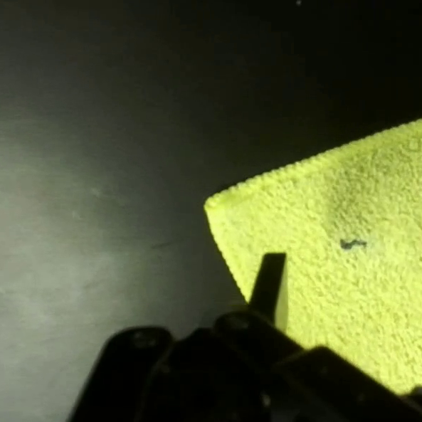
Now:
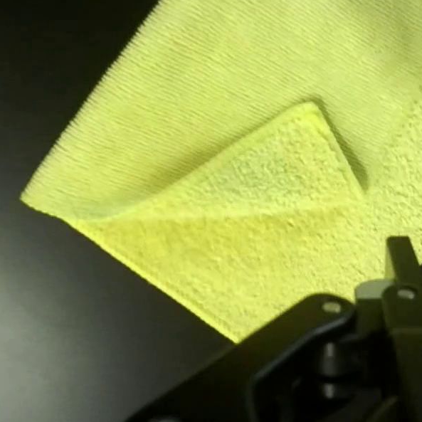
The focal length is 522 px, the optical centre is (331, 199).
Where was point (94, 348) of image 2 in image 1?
out of view
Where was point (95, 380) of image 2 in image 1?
out of view
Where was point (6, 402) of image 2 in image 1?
out of view
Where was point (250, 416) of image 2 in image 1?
on the gripper
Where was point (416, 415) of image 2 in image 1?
on the gripper
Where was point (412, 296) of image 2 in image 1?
on the gripper
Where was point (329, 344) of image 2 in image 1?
on the gripper
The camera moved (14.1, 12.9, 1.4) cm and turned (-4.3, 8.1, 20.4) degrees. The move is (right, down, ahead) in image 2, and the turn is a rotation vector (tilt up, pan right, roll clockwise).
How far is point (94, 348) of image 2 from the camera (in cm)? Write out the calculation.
Match in image 1: out of view, so can't triangulate
Estimated depth ≈ 25.3 cm
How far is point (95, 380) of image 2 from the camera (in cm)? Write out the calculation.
Match in image 1: out of view, so can't triangulate
Estimated depth ≈ 25.8 cm
